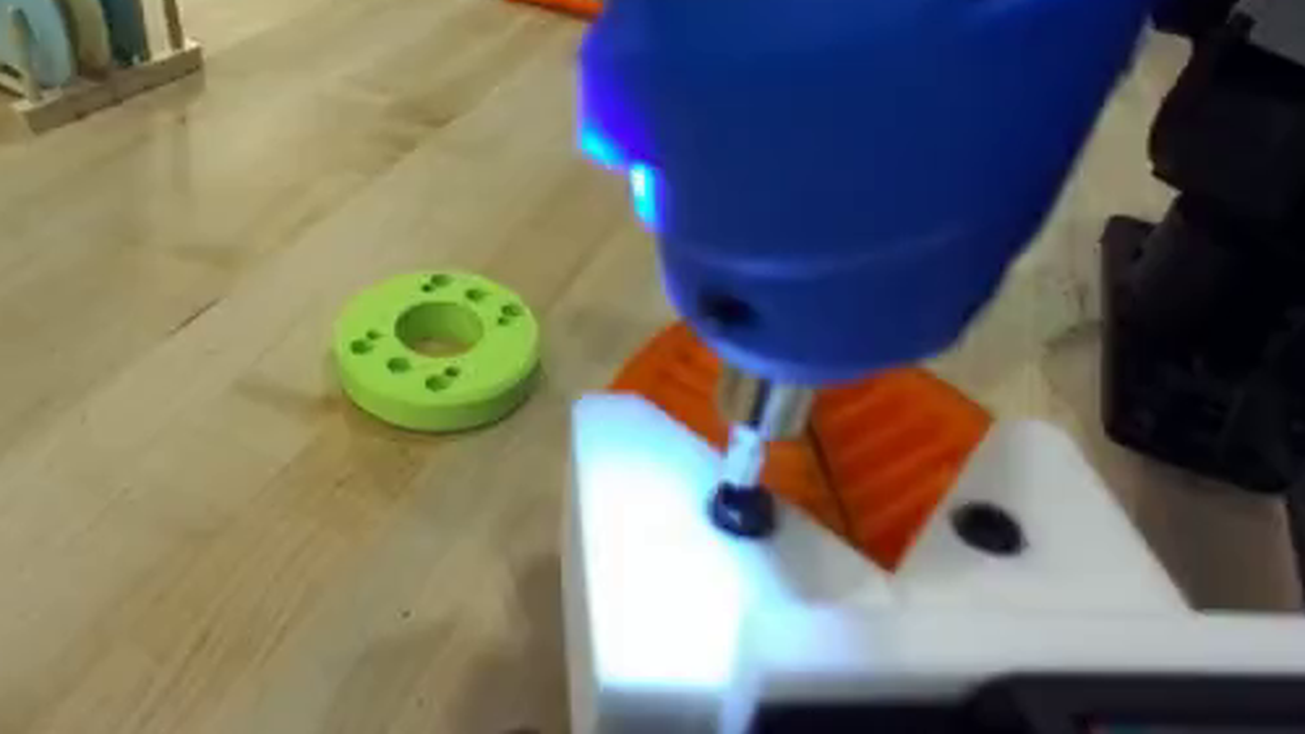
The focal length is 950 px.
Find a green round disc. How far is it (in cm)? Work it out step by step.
Location: (439, 330)
Opposite edges: (335, 352), (536, 352)
Size in pixels = 536 - 335 = 201 px
Real size ≈ 8.3 cm
Depth = focal length × real size / size in pixels = 950 × 8.3 / 201 = 39.2 cm
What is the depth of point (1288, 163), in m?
0.35
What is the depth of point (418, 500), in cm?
35.9
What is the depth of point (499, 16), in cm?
75.7
